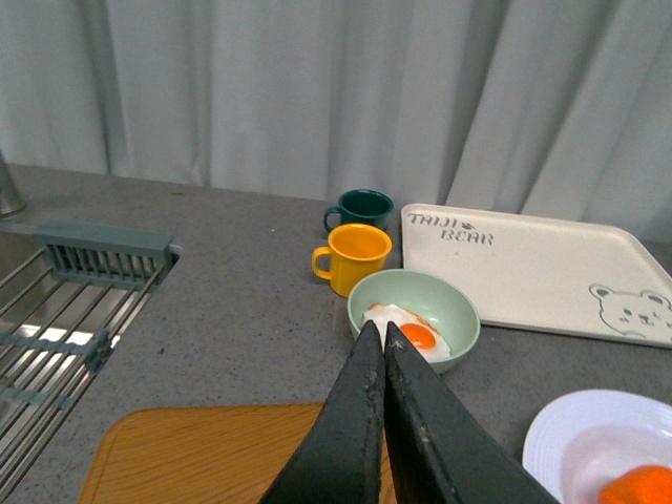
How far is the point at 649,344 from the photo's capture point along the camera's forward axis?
0.494 meters

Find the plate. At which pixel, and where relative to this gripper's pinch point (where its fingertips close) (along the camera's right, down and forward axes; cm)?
(572, 436), offset (19.4, 13.4, 25.5)

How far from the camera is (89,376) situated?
45.4cm

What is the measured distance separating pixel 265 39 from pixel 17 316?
0.502 m

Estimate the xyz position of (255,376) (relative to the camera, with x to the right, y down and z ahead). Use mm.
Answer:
(-79, 118, 417)

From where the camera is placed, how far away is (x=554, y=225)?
0.698m

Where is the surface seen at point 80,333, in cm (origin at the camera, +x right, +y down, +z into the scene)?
(-32.4, 9.6, 52.9)

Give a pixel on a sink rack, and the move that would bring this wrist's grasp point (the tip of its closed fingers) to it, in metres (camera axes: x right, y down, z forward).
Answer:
(63, 305), offset (-0.379, 0.045, 0.461)

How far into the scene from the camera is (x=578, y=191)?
26.15 inches

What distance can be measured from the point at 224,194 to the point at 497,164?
0.456 m

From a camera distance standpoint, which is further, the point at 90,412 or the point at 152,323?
the point at 152,323

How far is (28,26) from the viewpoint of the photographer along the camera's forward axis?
0.617 m

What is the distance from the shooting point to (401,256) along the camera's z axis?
0.605 meters

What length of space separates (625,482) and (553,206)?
47.4 centimetres

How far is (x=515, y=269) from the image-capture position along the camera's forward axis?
0.597 metres

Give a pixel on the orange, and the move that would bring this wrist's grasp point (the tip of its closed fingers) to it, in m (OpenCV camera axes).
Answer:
(641, 487), offset (0.210, 0.147, 0.198)

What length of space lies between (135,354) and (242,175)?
38.5cm

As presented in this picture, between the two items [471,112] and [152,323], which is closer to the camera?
[152,323]

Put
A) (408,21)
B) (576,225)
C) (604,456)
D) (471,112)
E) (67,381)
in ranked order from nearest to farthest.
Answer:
(604,456) < (67,381) < (408,21) < (471,112) < (576,225)

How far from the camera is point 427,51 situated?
1.874 ft
